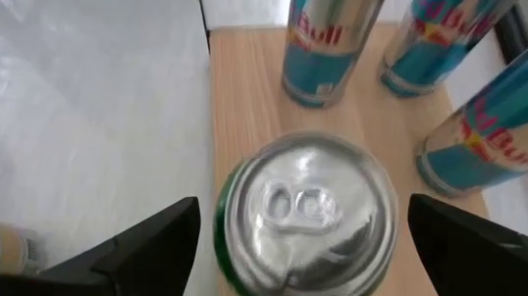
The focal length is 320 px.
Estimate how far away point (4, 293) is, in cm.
4.0
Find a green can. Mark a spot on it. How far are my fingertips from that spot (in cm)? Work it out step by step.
Where the fingertips would meet: at (305, 217), depth ≈ 10.9 cm
Green can: at (304, 222), depth ≈ 9.5 cm
Forward = object depth - fingertip depth = 9.5 - 10.9 = -1.4 cm
Right of the fingertips ≈ -0.1 cm
Down from the fingertips ≈ -0.1 cm
Straight-line distance = √(forward² + right² + down²) = √((-1.4)² + (-0.1)² + (-0.1)²) = 1.4 cm
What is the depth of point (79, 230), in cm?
25.3
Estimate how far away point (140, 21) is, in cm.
33.6
